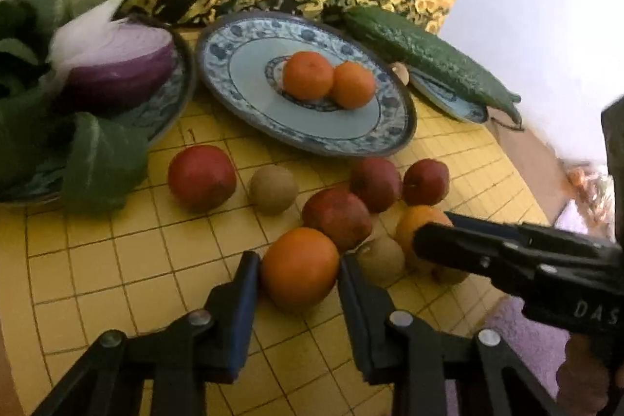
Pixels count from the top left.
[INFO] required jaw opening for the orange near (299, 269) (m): 0.033
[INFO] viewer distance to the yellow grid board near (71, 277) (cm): 9.7
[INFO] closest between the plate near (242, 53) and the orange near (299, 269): orange
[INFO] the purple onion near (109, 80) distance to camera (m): 0.102
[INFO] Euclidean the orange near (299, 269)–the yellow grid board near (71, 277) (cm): 9.9
